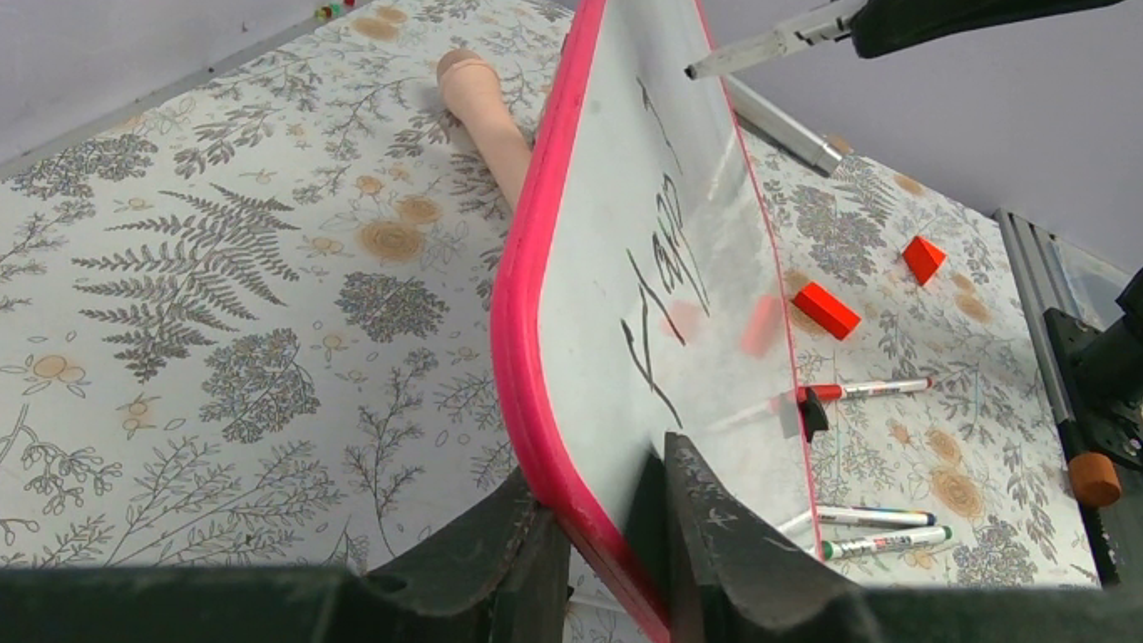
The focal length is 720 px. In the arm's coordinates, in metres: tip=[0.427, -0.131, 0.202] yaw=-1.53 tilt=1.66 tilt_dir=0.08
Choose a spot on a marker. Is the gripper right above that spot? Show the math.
Marker: pixel (894, 541)
Where the gripper would land: (613, 451)
Error right in the image ≈ 0.236 m
Error up in the image ≈ 0.136 m, ignoring height (the point only appears below the landing spot because of the viewpoint)
Image right, in the arm's axes = (cos(yaw), sin(yaw)) = (cos(-1.53), sin(-1.53)) = (0.041, -0.999)
Image up, in the arm's axes = (-sin(yaw), cos(yaw)) = (0.999, 0.041)
Move = error right × image right + error up × image up = 0.236 × (0.041, -0.999) + 0.136 × (0.999, 0.041) = (0.146, -0.230) m
New position = tip + move = (0.427, -0.131) + (0.146, -0.230) = (0.573, -0.361) m
Length of the move = √(0.146² + (-0.230)²) = 0.272 m
Lined up (within 0.02 m)? 0.272 ≥ 0.02, so no
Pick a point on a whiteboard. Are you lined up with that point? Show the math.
Whiteboard: pixel (643, 345)
Where the gripper would land: (613, 451)
Error right in the image ≈ 0.002 m
Error up in the image ≈ 0.021 m
Image right, in the arm's axes = (cos(yaw), sin(yaw)) = (cos(-1.53), sin(-1.53)) = (0.041, -0.999)
Image up, in the arm's axes = (-sin(yaw), cos(yaw)) = (0.999, 0.041)
Move = error right × image right + error up × image up = 0.002 × (0.041, -0.999) + 0.021 × (0.999, 0.041) = (0.021, -0.001) m
New position = tip + move = (0.427, -0.131) + (0.021, -0.001) = (0.448, -0.132) m
Length of the move = √(0.021² + (-0.001)²) = 0.021 m
Lined up (within 0.02 m)? 0.021 ≥ 0.02, so no
